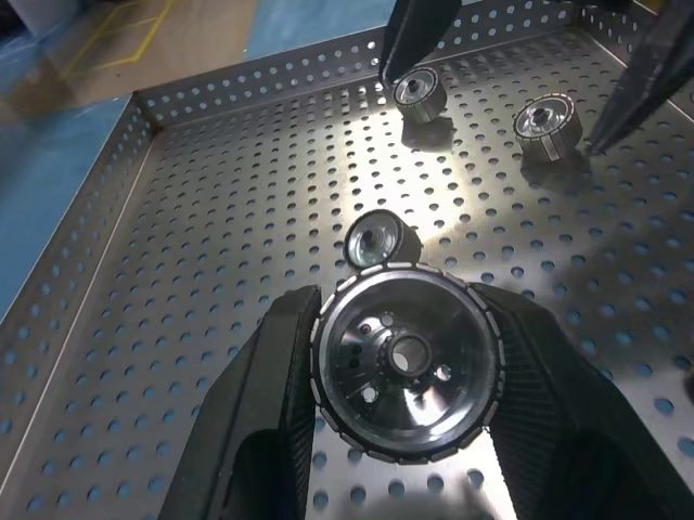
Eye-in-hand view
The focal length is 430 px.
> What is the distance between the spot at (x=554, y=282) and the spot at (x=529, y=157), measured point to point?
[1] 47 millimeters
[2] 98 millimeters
2
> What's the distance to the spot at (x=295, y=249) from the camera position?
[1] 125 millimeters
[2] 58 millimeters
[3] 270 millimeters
3
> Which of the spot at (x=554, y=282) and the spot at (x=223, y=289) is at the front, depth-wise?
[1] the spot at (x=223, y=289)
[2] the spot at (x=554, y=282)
2
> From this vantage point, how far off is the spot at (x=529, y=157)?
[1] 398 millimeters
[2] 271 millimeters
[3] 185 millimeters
2
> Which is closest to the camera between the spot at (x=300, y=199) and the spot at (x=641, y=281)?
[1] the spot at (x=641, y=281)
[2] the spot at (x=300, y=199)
1
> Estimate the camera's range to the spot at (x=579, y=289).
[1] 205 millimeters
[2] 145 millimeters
1
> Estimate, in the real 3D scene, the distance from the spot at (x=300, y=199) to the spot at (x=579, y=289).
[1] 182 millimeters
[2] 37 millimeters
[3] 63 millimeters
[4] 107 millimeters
1
